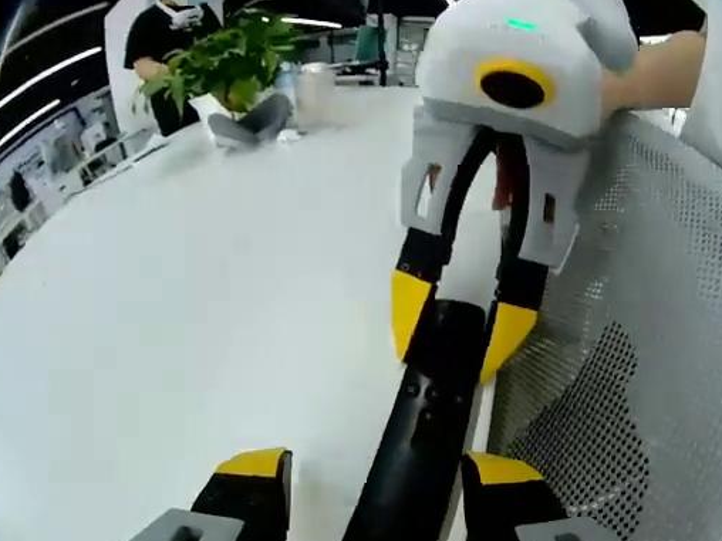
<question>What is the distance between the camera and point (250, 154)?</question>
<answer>0.489m</answer>
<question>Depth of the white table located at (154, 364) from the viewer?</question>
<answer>0.168m</answer>
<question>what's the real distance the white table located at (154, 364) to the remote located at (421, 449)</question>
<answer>0.183m</answer>
